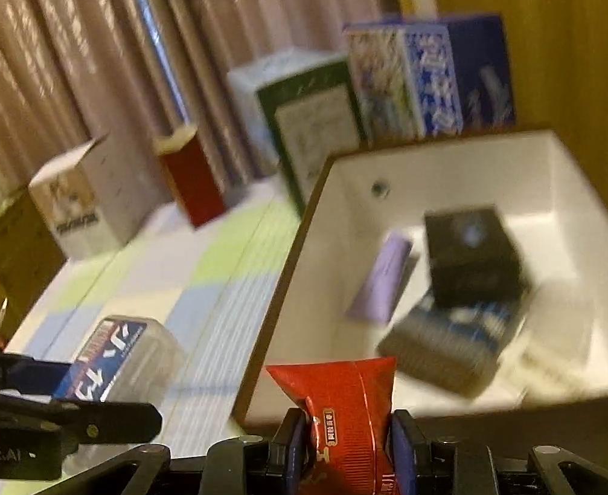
<question>Find a red snack packet. Give the pixel, then the depth in inches.</question>
<answer>(341, 419), 5 inches</answer>
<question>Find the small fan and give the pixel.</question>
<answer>Not visible.</answer>
<question>Locate a black box and estimate the distance from the camera (inches).</question>
<answer>(473, 256), 14 inches</answer>
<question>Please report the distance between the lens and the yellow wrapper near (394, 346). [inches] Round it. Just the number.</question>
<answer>Not in this picture.</answer>
<question>Please verify whether the lens is less than 10 inches from the blue-and-white pack near (456, 340). Yes or no?</question>
<answer>No.</answer>
